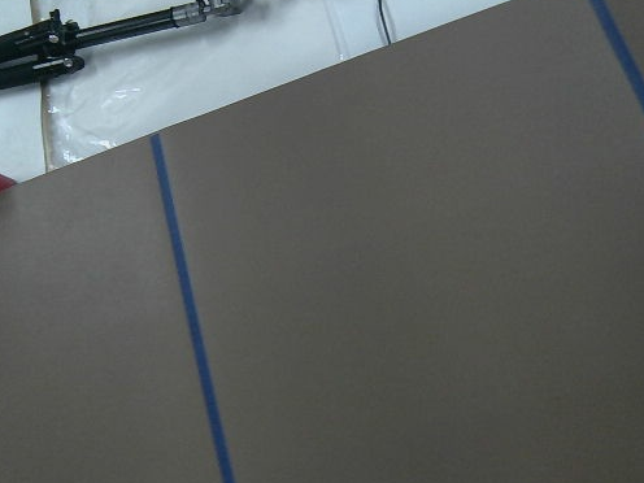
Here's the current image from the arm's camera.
- point 374,34 distance from viewpoint (centimetres): 63.9
- depth reading for point 392,96 (centimetres): 51.4
- camera-to-point 138,445 distance (centimetres): 49.2
- straight-line distance point 374,34 to point 448,351 (centimetres): 35.6
- proximity winner point 156,213 vs point 448,351: point 448,351
